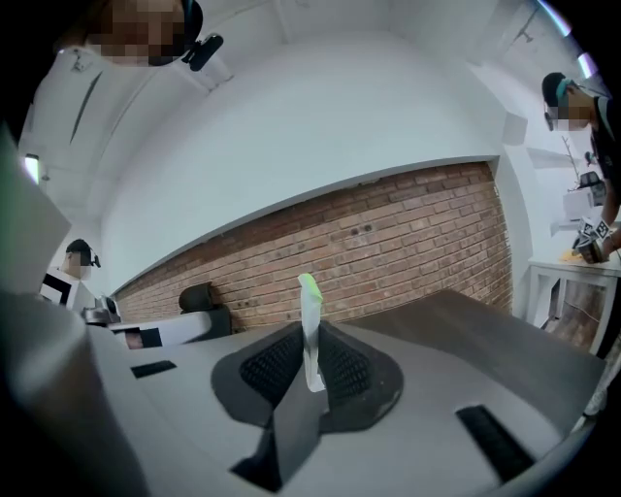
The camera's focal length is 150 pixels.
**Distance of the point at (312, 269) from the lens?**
73.4 cm

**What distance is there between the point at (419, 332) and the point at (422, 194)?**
64.7 cm

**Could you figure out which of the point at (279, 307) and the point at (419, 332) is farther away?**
The point at (279, 307)

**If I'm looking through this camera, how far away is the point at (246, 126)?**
64.7 cm

